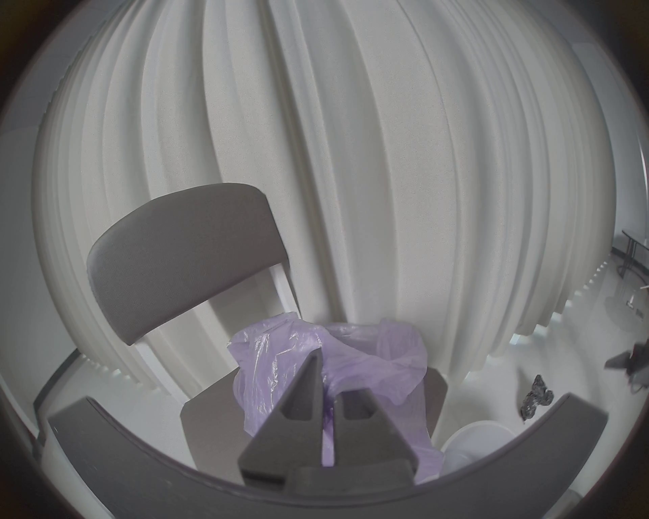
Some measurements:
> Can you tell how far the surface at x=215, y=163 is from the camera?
35.5 cm
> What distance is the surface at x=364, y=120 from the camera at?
28.7 cm
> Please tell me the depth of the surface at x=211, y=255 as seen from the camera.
30.0 cm
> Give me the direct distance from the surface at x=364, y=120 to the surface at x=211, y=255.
40.0 cm
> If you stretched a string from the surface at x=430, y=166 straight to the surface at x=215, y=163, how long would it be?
48.7 cm
